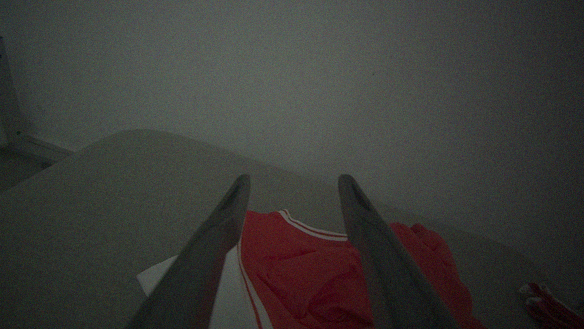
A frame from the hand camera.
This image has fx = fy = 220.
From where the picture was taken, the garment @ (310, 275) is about 232 millimeters away.
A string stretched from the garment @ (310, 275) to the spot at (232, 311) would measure 83 millimeters.
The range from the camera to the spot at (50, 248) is 202 millimeters.
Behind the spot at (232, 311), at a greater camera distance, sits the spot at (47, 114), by 409 millimeters.
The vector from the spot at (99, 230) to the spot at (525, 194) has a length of 1006 millimeters.
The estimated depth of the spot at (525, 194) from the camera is 636 millimeters.
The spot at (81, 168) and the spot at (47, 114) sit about 527 millimeters from each other.
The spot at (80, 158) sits 315 millimeters from the camera.
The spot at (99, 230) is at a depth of 233 millimeters.
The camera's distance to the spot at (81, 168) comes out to 299 millimeters.
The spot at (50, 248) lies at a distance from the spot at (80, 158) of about 162 millimeters.
